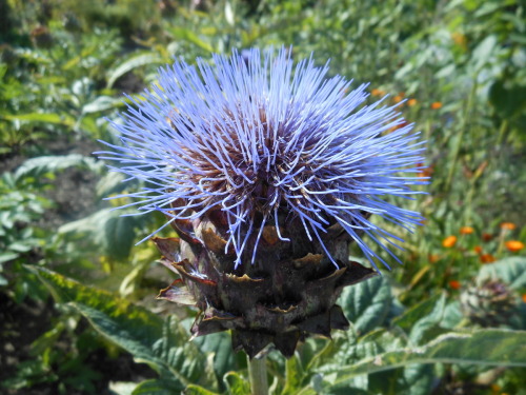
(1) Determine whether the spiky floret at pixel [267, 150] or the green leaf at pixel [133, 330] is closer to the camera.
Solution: the spiky floret
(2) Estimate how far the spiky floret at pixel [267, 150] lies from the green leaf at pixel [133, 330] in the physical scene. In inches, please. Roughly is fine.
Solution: 5 in
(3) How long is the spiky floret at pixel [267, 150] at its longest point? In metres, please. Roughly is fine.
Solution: 0.14 m
